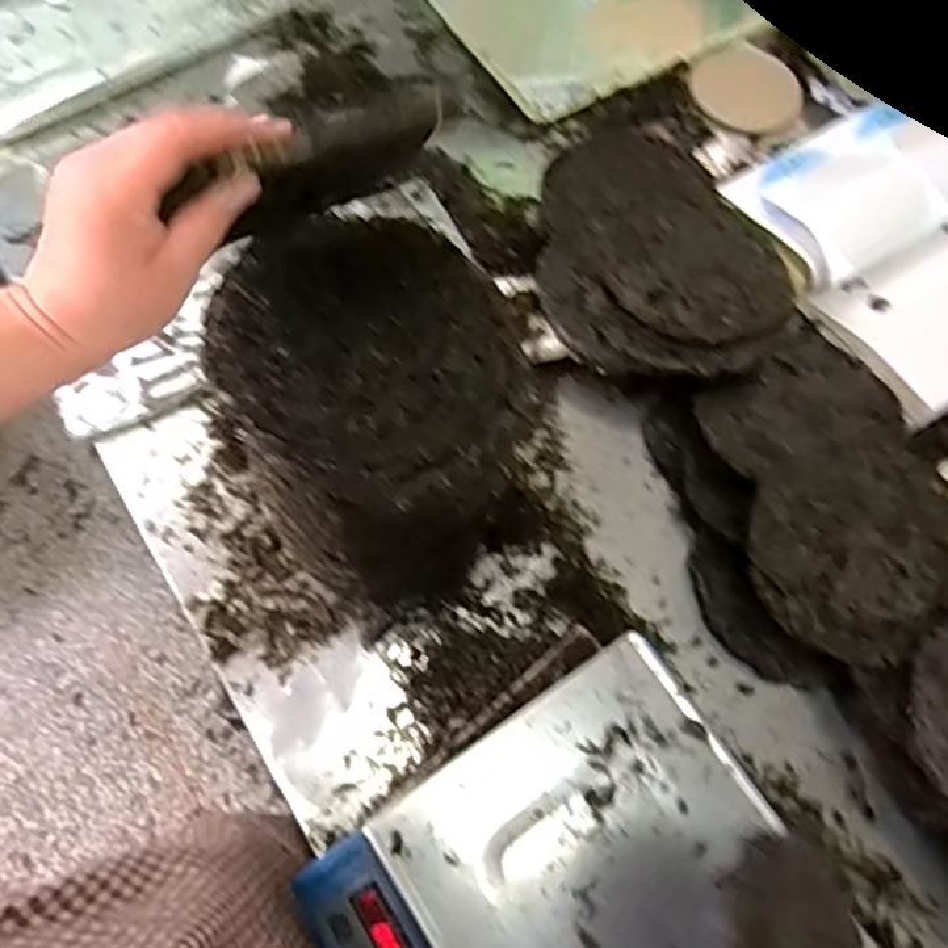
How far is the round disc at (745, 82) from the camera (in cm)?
104.3
